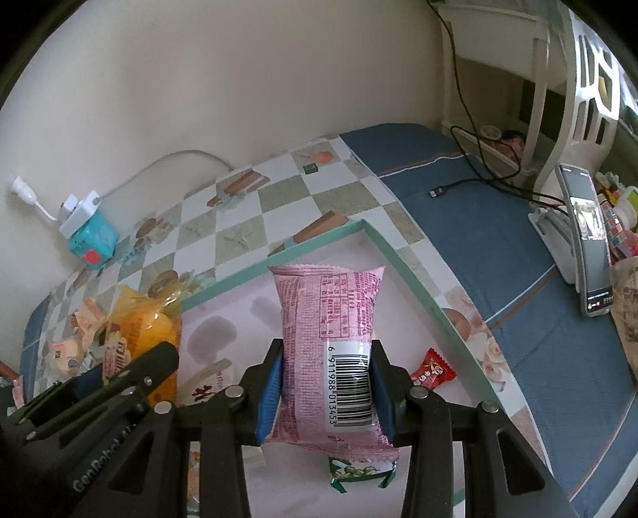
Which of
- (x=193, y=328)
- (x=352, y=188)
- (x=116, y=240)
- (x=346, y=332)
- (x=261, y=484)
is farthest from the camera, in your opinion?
(x=116, y=240)

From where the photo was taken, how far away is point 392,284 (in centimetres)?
20.3

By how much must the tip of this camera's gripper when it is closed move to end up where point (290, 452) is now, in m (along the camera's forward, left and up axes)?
(0.014, 0.025, -0.086)

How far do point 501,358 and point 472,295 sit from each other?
0.206ft

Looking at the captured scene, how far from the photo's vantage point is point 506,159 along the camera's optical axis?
0.937ft

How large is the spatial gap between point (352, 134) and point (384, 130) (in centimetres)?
6.2

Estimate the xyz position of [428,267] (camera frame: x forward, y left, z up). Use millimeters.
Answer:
(212, -97, 13)

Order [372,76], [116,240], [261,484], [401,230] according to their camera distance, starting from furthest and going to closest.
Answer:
[116,240] → [372,76] → [401,230] → [261,484]

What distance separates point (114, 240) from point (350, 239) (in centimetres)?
46.0

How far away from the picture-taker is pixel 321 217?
10.62 inches

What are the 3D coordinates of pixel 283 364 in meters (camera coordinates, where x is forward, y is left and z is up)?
(0.103, 0.018, -0.037)

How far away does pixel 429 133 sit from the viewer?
36.5 centimetres

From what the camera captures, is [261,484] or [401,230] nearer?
[261,484]

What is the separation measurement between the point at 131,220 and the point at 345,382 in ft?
1.644

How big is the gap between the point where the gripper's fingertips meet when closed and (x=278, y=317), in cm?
8.8

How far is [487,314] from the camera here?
0.575ft

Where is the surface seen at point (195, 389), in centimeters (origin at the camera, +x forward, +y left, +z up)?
(15.9, 9.9, -8.4)

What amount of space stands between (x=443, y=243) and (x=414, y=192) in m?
0.086

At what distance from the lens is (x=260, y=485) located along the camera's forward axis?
0.129m

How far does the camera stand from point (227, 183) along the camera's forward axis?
35.2cm

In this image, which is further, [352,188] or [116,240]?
[116,240]

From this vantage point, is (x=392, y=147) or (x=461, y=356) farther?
(x=392, y=147)

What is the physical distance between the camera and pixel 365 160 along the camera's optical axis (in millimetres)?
328

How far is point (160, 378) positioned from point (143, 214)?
0.414 meters

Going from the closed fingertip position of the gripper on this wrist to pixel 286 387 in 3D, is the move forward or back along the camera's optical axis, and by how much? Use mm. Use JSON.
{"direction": "back", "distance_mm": 33}

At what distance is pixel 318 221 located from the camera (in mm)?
265

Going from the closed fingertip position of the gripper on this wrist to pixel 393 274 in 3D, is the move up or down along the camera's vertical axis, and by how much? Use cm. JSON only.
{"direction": "up", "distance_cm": 4.2}
